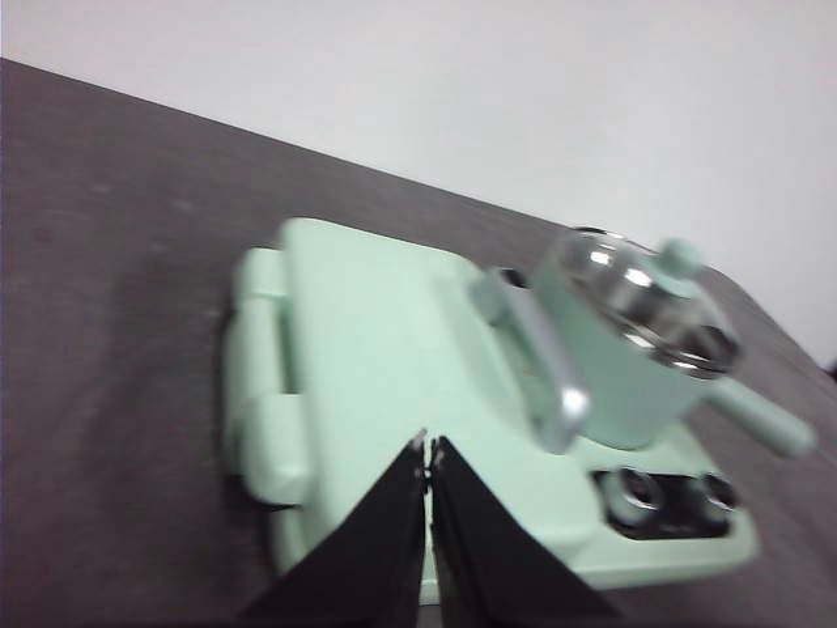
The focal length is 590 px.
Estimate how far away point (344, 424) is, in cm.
29.0
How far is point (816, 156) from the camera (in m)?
0.974
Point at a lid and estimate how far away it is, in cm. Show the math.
Pixel: (644, 288)
Edge pixels: (591, 228), (733, 362)
Size in pixels = √((733 - 591)² + (362 - 228)²) = 195 px
Physical size ≈ 14.7 cm
Distance = focal length × physical size / size in pixels = 590 × 14.7 / 195 = 44.5 cm
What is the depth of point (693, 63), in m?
0.796
